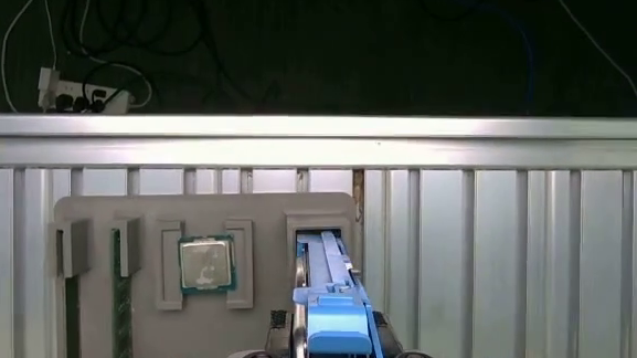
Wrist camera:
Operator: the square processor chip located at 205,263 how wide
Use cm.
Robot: Looks like 3.7 centimetres.
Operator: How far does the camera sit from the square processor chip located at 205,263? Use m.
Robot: Maybe 0.289 metres.
